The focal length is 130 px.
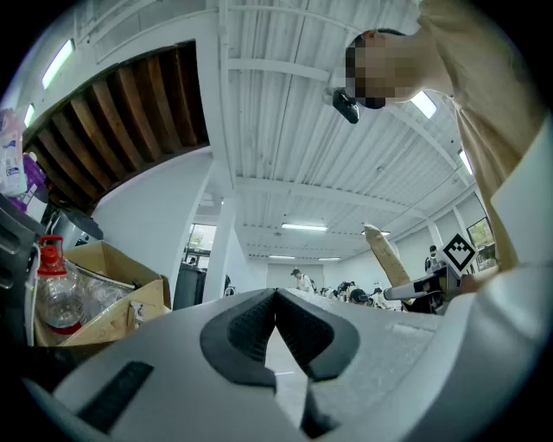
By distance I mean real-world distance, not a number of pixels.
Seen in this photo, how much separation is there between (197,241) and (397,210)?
875.5 centimetres

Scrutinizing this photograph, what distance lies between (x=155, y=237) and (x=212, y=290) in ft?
3.512

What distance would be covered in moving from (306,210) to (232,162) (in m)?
2.110

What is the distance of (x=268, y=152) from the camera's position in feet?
6.103

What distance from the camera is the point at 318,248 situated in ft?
18.370

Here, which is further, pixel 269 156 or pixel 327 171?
pixel 327 171

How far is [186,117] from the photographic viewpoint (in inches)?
43.82

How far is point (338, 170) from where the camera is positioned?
83.42 inches

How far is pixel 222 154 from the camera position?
5.240ft

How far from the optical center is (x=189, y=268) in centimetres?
125.8

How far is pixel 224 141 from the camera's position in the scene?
1420 millimetres

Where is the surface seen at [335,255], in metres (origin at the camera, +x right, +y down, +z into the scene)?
(2.894, 1.603, 6.007)

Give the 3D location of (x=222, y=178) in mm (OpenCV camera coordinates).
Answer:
(-880, -722, 1979)

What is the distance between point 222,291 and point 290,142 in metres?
2.409

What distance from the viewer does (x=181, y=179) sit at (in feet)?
4.588

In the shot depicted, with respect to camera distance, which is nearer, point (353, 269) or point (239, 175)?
point (239, 175)

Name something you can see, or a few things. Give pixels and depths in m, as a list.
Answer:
- tube (385, 255): 0.225 m

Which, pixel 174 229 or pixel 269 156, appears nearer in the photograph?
pixel 174 229
